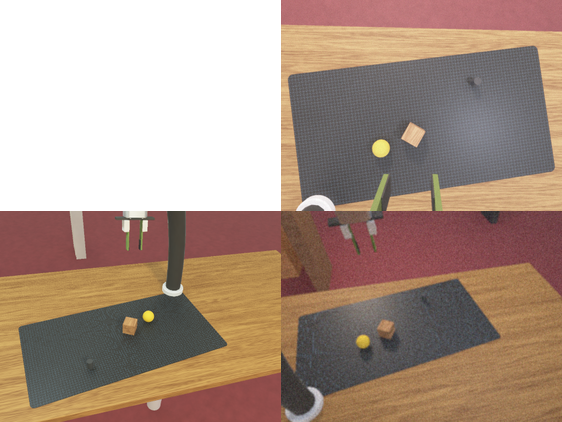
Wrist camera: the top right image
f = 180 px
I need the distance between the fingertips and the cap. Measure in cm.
The fingertips are 36.0 centimeters from the cap.
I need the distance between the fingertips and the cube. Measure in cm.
The fingertips are 28.2 centimeters from the cube.
